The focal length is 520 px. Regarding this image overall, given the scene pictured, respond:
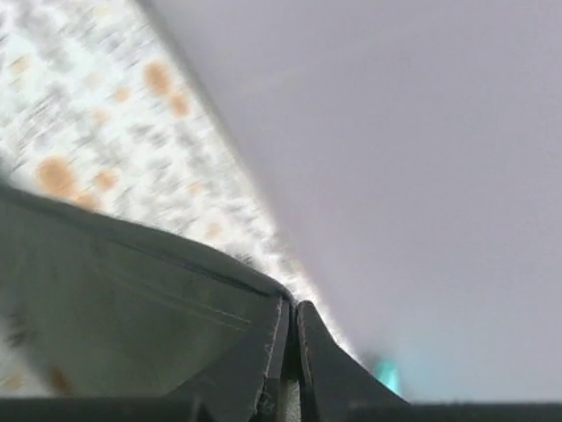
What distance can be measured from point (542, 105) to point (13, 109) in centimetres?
54.0

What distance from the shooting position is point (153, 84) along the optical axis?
63.1 centimetres

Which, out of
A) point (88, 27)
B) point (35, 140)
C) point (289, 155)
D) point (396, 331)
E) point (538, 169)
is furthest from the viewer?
point (396, 331)

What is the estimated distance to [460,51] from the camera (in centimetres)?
57.4

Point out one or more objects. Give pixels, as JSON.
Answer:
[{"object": "cloth", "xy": [106, 309]}]

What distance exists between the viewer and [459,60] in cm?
58.1

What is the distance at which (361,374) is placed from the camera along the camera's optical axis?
0.087 metres

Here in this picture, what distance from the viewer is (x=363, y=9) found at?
58.4 centimetres

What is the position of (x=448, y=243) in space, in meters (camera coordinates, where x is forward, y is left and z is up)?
(0.730, -0.238, -0.046)

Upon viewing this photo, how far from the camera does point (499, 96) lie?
0.587m

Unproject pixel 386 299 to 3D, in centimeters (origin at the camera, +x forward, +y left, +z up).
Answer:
(83.6, -17.2, -14.4)

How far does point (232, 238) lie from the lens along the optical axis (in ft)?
2.273

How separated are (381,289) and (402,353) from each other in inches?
6.20

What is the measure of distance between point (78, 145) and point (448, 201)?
45.8 cm

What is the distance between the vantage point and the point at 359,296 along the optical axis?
852mm

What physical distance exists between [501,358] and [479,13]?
1.811 feet

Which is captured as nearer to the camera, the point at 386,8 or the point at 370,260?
the point at 386,8

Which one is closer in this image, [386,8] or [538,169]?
[386,8]
